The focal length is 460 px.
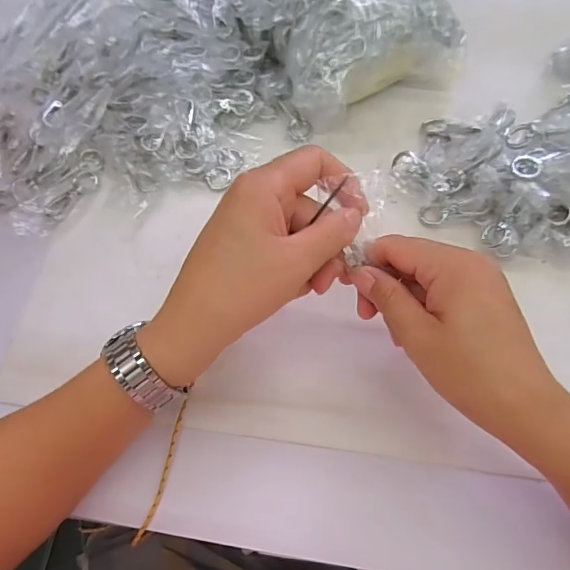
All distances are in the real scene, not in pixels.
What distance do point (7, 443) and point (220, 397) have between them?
0.141 metres

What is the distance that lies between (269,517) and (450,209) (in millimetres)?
292

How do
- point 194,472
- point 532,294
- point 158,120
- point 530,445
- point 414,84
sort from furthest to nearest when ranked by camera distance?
point 414,84 → point 158,120 → point 532,294 → point 194,472 → point 530,445

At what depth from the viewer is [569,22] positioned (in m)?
0.509

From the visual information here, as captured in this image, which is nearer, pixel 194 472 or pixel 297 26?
pixel 194 472

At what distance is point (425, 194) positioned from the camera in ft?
1.340

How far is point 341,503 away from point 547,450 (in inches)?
6.03

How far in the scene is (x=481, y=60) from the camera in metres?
0.495

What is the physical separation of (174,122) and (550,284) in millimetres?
348

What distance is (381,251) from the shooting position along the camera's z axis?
297 millimetres

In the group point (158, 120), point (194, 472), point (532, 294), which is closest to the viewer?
point (194, 472)

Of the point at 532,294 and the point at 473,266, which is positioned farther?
the point at 532,294

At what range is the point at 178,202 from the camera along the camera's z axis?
1.371 ft

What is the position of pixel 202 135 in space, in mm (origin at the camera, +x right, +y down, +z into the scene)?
(-75, -131, 431)

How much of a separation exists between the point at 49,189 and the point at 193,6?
0.718 feet

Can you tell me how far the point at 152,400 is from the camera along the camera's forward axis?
0.269 metres

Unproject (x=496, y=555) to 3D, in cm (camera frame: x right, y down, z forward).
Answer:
(14.6, 18.7, 29.5)

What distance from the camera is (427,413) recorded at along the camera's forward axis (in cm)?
33.0

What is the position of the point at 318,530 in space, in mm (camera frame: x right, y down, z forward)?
(25, 183, 319)

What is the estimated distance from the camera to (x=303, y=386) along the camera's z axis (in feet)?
1.156

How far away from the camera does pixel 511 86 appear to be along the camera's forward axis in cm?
47.3

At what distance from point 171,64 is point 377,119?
7.59 inches
